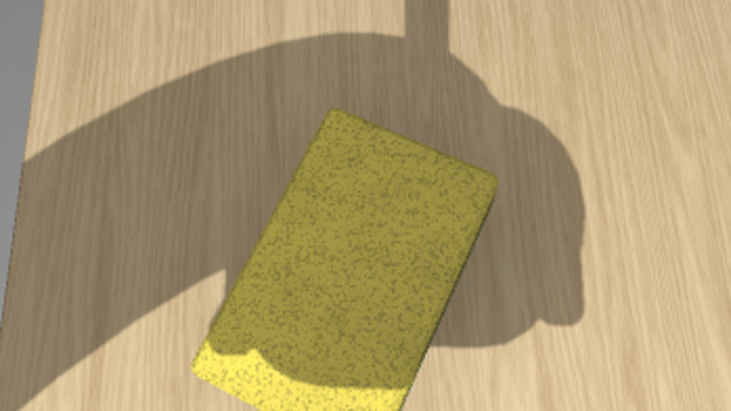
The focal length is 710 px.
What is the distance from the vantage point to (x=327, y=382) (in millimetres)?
254

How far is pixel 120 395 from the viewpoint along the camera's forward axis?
28.7cm

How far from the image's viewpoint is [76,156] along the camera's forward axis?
31.7 cm

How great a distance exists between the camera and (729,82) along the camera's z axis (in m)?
0.295

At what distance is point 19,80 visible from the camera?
4.474ft

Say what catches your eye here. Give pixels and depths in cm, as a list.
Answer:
- sponge [348,284]: 26.2 cm

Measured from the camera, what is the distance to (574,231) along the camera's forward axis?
286 mm

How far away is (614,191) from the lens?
28.8cm

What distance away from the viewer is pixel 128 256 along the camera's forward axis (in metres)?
0.302
